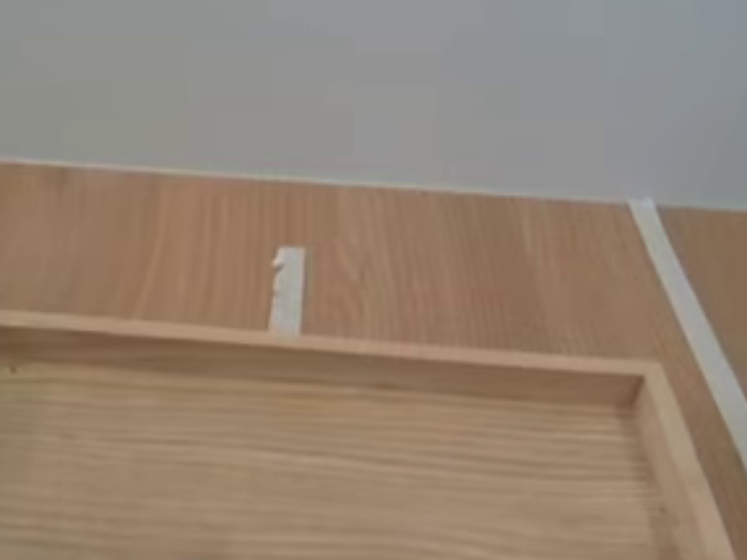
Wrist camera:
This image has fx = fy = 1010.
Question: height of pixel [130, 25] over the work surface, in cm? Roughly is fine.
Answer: 7

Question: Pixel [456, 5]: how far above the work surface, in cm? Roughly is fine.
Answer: 9

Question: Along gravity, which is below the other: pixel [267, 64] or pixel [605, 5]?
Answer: pixel [267, 64]

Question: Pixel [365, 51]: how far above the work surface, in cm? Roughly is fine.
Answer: 7

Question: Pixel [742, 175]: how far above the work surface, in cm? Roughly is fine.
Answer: 2

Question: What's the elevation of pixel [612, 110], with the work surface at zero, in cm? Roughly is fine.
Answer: 5

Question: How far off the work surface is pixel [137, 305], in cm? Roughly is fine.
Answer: 0

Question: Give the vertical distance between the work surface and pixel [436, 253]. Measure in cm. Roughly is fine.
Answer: 0

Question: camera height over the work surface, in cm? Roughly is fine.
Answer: 23

